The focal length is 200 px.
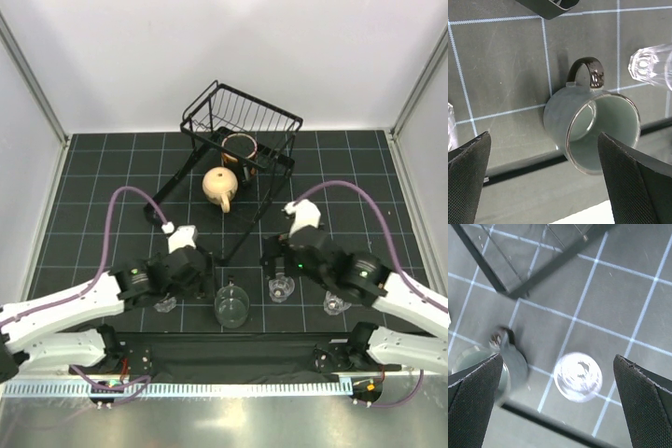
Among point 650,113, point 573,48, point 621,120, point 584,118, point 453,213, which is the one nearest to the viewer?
point 453,213

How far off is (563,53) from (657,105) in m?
0.20

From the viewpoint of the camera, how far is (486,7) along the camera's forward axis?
0.21 metres

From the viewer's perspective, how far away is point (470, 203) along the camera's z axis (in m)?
0.11

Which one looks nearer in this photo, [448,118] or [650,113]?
[448,118]

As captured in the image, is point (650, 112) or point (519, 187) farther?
point (650, 112)

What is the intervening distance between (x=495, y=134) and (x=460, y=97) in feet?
0.20

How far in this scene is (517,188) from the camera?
0.28 meters

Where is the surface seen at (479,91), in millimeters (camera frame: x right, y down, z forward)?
(-95, -25, 226)

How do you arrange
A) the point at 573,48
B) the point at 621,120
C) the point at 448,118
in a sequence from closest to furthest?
1. the point at 448,118
2. the point at 621,120
3. the point at 573,48

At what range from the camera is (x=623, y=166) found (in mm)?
105

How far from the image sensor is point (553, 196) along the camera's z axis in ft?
1.00

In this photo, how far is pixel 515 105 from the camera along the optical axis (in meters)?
0.25

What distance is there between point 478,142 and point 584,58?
13.2cm

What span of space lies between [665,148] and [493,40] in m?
0.35

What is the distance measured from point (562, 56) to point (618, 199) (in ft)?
0.62

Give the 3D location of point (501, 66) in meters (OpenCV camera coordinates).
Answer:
(-0.070, -0.053, 0.230)

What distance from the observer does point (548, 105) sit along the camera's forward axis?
0.815 ft

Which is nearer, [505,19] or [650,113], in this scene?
[505,19]

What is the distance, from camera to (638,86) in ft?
1.04

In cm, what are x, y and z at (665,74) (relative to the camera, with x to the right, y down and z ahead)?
(12.4, -4.5, 23.8)

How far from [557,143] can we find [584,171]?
0.141ft

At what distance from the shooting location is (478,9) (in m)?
0.21
